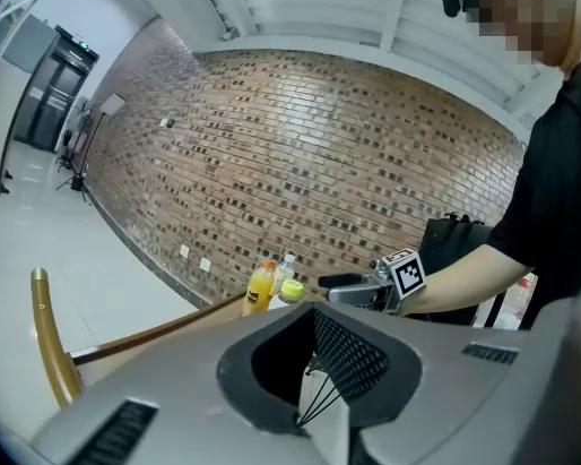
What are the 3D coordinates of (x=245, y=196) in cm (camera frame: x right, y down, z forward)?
(-33.6, -26.6, 123.8)

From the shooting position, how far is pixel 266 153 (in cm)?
120.2

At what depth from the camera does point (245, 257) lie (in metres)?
1.24

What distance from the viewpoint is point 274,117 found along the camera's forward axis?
118.7 cm

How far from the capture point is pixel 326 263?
111.7 centimetres

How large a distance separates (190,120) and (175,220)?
38.96 inches

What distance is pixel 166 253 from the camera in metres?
1.42

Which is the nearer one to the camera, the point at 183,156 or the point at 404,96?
the point at 404,96

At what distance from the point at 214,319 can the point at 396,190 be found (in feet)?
3.96

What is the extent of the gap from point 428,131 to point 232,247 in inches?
69.33

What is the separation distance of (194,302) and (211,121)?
63.22 inches

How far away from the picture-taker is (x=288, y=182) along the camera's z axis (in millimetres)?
1166

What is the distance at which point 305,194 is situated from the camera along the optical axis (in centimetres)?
114.0

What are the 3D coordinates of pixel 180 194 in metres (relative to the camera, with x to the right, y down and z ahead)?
(-0.995, -0.325, 1.382)

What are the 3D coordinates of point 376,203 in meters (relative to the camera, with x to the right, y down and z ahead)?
(0.576, -0.191, 1.035)

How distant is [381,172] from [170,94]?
8.217 ft

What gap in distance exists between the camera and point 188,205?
1.36 m

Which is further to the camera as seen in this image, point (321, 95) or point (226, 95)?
point (226, 95)

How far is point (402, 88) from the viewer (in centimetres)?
94.2

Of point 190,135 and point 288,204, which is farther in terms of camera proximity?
point 190,135

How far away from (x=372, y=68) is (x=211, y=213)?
6.133 feet
